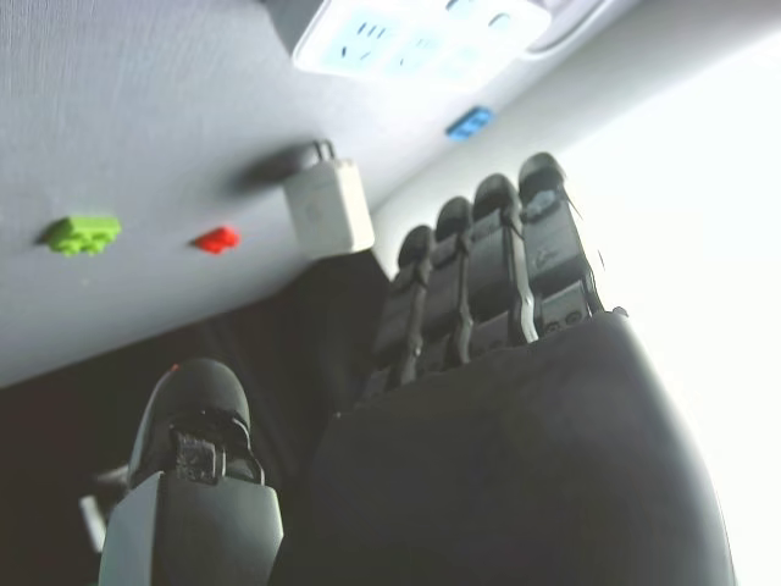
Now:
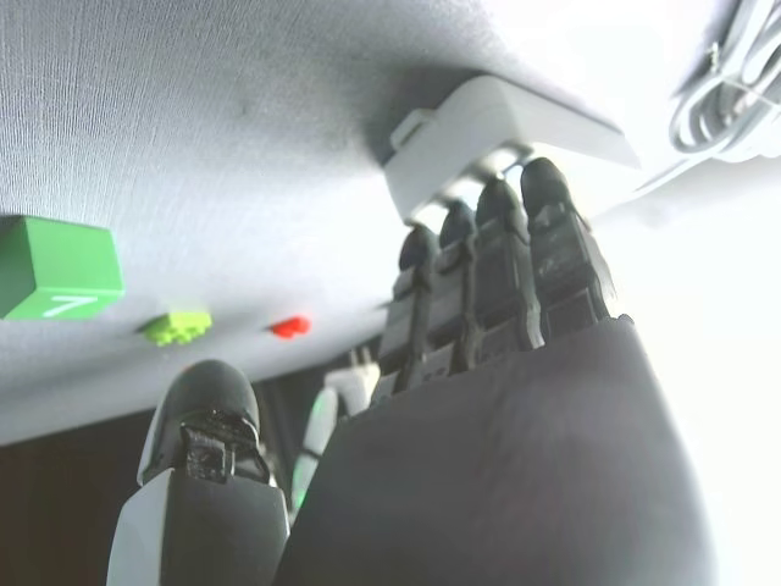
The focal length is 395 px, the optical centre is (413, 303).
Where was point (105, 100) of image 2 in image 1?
out of view
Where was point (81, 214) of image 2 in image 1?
out of view
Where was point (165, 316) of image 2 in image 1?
[65, 221]
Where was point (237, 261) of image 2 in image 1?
[130, 140]
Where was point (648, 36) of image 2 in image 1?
out of view
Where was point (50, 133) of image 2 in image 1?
out of view
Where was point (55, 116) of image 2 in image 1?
out of view
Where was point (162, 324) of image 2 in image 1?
[65, 230]
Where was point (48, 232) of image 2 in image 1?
out of view
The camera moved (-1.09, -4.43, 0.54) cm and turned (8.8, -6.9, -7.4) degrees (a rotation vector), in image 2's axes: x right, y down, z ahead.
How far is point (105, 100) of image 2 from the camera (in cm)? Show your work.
Same point in image 1: out of view, so can't triangulate
Estimated depth ≈ 10.1 cm
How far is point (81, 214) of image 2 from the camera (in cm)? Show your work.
Same point in image 1: out of view, so can't triangulate
Estimated depth ≈ 13.5 cm
